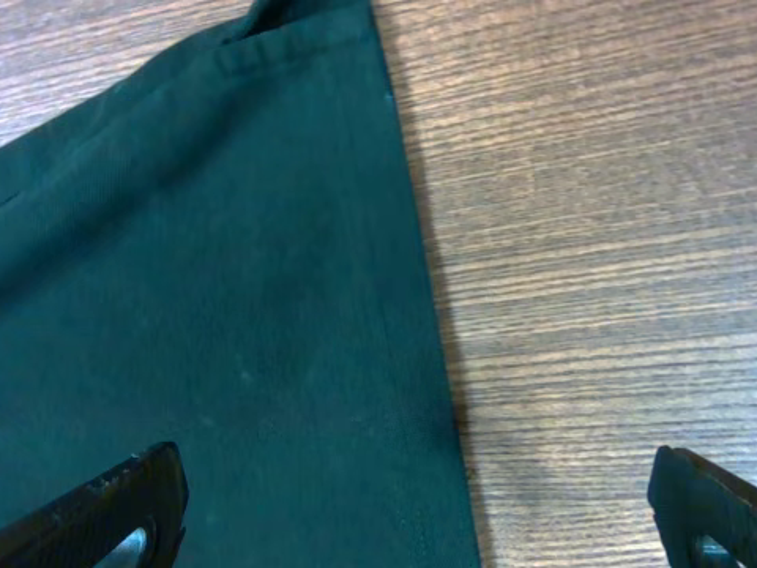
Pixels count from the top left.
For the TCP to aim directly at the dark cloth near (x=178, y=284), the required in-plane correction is 7.9 centimetres to the left and 0.4 centimetres up.
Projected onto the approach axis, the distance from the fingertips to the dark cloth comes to 7.3 centimetres.
